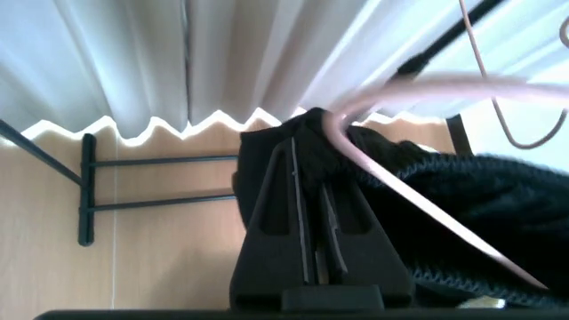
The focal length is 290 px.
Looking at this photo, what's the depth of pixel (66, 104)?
97.9 centimeters
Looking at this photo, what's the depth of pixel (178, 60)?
80.1 centimeters
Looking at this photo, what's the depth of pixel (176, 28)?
71.2 centimeters
